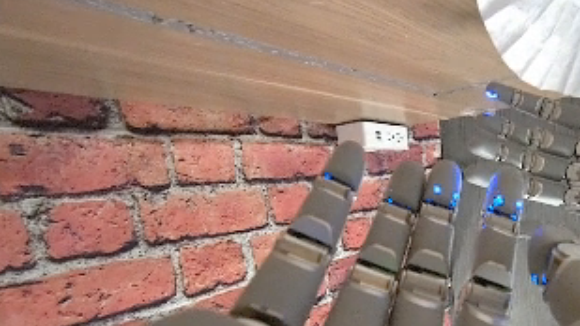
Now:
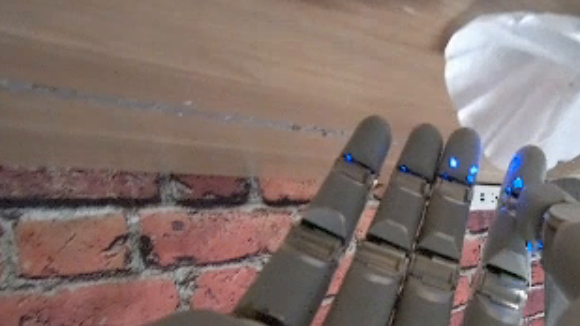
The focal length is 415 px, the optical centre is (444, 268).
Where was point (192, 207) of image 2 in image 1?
[34, 128]
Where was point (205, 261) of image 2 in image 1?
[59, 192]
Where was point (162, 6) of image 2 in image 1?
out of view
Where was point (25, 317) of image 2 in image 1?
out of view
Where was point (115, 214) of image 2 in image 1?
out of view
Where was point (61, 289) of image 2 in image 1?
out of view
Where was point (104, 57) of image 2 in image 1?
out of view
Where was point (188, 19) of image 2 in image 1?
out of view
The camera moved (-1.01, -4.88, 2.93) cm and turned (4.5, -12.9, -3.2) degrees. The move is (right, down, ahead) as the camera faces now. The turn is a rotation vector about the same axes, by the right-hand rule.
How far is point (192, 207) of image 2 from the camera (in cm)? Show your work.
Same point in image 1: (34, 128)
Lens distortion: small, but non-square pixels can throw off triangulation
Depth ≈ 49.4 cm
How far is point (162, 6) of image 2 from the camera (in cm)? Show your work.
Same point in image 1: out of view, so can't triangulate
Depth ≈ 15.0 cm
